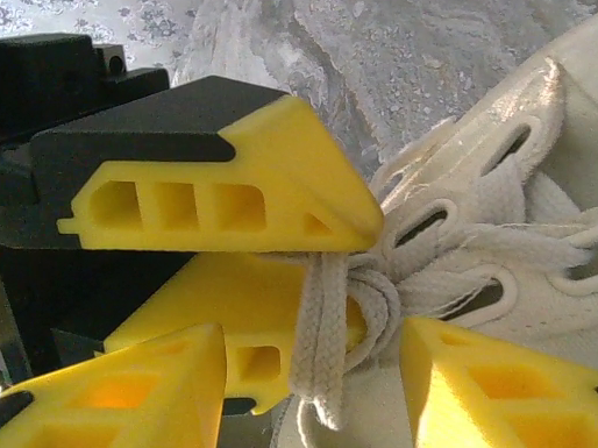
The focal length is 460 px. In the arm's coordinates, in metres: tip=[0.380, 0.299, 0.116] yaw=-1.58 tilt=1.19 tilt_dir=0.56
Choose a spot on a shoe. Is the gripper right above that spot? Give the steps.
Shoe: pixel (532, 210)
Spot straight below the gripper: (323, 341)
Error right in the image ≈ 0.029 m
Error up in the image ≈ 0.029 m
Image right, in the arm's axes = (cos(yaw), sin(yaw)) = (cos(-1.58), sin(-1.58)) = (-0.009, -1.000)
Image up, in the arm's axes = (-sin(yaw), cos(yaw)) = (1.000, -0.009)
Move = error right · image right + error up · image up = 0.029 · (-0.009, -1.000) + 0.029 · (1.000, -0.009) = (0.029, -0.029) m
Goal = tip + move = (0.380, 0.299) + (0.029, -0.029) = (0.409, 0.270) m
Distance to move = √(0.029² + (-0.029)²) = 0.041 m
Lined up (within 0.02 m)? 0.041 ≥ 0.02, so no
